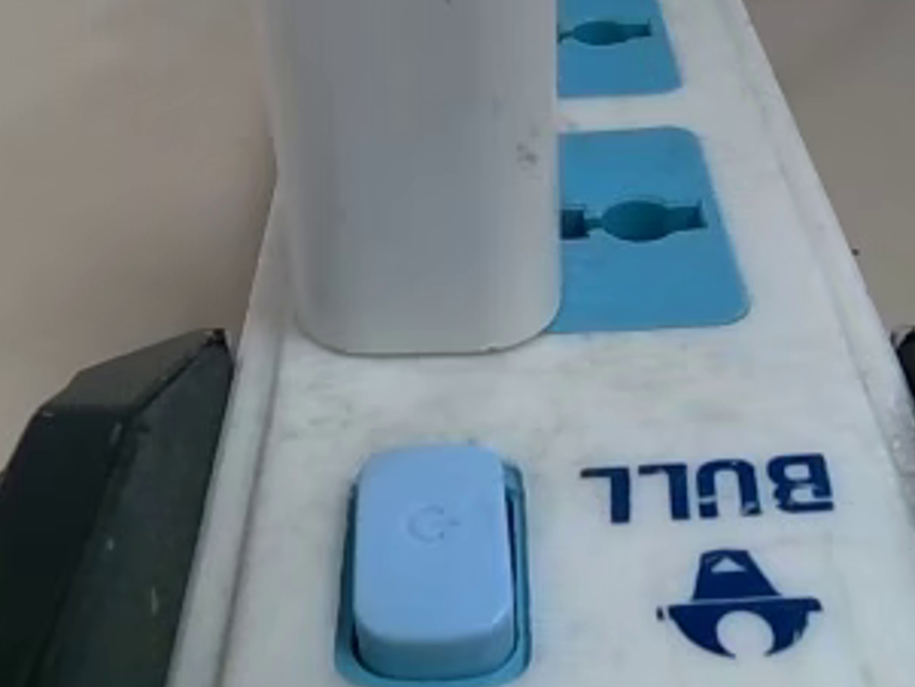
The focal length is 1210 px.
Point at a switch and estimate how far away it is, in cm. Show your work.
Location: (433, 594)
Endpoints: (351, 563), (512, 563)
Size in pixels = 512 − 351 = 161 px
Actual size ≈ 1.0 cm
Distance = focal length × actual size / size in pixels = 1210 × 1.0 / 161 = 7.5 cm
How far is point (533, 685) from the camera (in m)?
0.07
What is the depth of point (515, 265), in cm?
9.7
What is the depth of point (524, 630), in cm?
7.7
